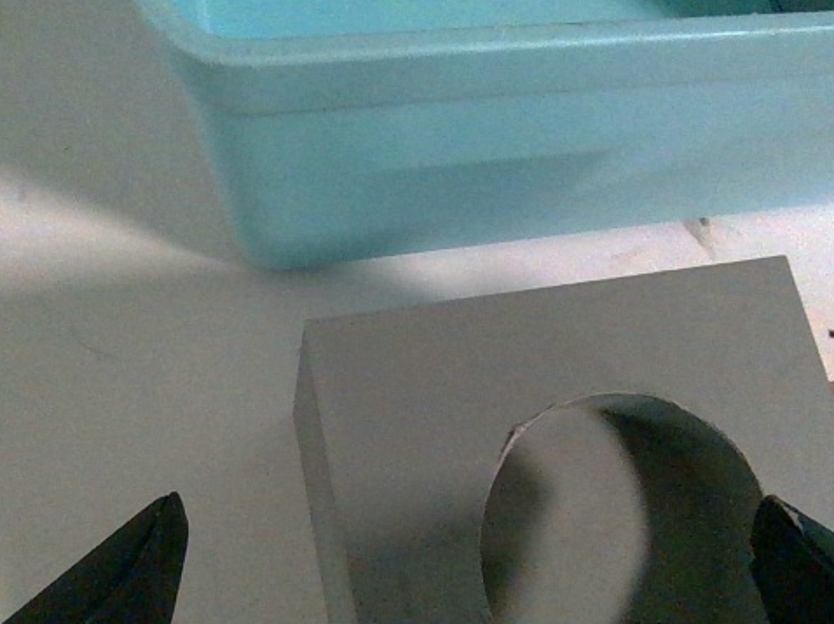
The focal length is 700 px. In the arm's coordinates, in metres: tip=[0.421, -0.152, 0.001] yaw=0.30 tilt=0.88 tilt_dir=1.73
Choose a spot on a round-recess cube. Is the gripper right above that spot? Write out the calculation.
Round-recess cube: pixel (393, 434)
Where the gripper would land: (451, 504)
Error right in the image ≈ -0.008 m
Error up in the image ≈ 0.010 m
Image right, in the arm's axes = (cos(yaw), sin(yaw)) = (cos(0.30), sin(0.30)) = (0.955, 0.296)
Image up, in the arm's axes = (-sin(yaw), cos(yaw)) = (-0.296, 0.955)
Move = error right × image right + error up × image up = -0.008 × (0.955, 0.296) + 0.010 × (-0.296, 0.955) = (-0.011, 0.007) m
Goal = tip + move = (0.421, -0.152) + (-0.011, 0.007) = (0.410, -0.145) m
Length of the move = √((-0.011)² + 0.007²) = 0.013 m
Lined up (within 0.02 m)? 0.013 < 0.02, so yes
